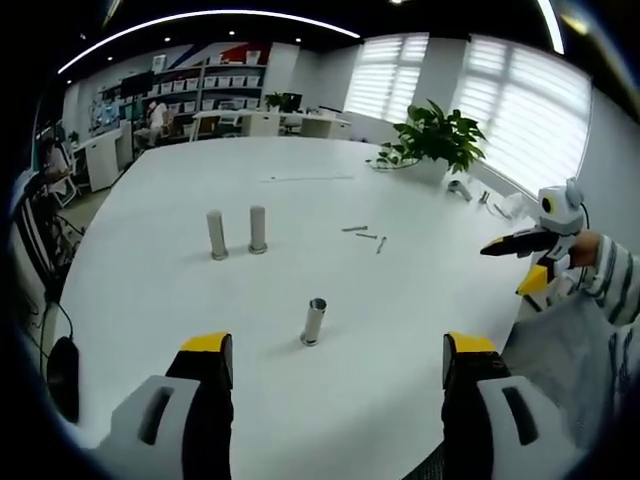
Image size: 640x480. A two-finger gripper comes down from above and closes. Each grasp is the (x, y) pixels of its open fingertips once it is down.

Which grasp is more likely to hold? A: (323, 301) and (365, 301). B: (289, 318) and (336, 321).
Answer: B

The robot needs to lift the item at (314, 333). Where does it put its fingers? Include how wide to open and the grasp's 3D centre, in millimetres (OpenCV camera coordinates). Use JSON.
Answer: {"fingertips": [[290, 320], [336, 325]], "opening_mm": 42, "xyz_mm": [-19, 71, 181]}

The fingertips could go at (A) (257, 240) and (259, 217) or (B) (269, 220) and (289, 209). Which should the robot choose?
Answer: A

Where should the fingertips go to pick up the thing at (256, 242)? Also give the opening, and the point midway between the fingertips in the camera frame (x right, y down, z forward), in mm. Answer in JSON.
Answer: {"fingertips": [[244, 235], [269, 221]], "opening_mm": 47, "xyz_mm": [-103, -22, 271]}

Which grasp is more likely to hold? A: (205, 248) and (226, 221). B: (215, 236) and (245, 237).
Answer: A

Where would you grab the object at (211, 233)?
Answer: [[201, 236], [231, 231]]

